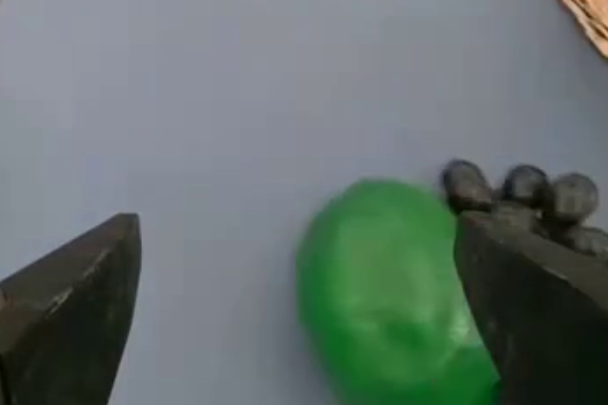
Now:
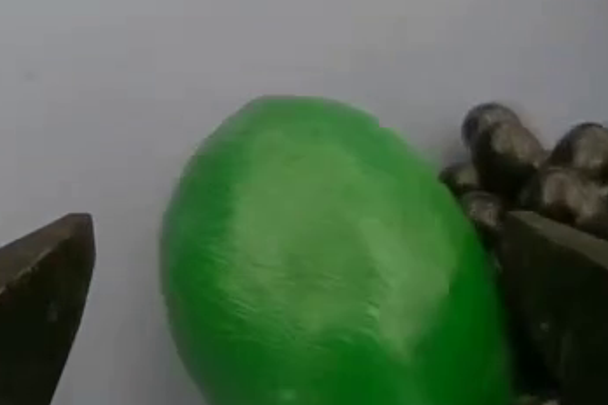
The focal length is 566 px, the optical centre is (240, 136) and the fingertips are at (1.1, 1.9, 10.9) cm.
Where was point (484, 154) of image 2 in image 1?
[455, 194]
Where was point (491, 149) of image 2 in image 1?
[457, 192]
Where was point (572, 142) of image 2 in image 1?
[511, 181]
